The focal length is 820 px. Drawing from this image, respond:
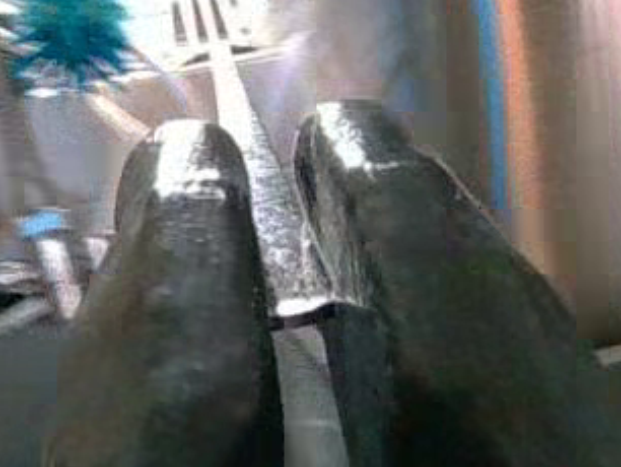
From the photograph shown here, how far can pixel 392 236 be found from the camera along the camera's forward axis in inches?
2.67

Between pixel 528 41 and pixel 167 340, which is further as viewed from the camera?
pixel 528 41

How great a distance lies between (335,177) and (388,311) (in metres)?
0.019

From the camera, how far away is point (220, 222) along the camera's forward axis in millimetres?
70

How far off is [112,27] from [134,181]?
12.31 inches

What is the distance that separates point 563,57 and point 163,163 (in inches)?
10.61

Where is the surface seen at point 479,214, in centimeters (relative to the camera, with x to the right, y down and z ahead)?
(1.5, -0.2, 7.4)

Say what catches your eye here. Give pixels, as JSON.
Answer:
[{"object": "fork", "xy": [240, 124]}]

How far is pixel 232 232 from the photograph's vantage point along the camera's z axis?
0.069 m

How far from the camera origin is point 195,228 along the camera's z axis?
0.068 m

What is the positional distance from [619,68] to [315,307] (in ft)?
0.894

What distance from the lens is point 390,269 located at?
0.065m

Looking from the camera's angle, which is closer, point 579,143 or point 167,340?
point 167,340

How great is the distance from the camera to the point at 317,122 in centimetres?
9.2

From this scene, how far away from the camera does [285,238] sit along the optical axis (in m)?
0.088

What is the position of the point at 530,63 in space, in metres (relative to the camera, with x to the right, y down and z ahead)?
(0.083, -0.065, 0.322)

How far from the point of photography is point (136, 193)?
0.245ft
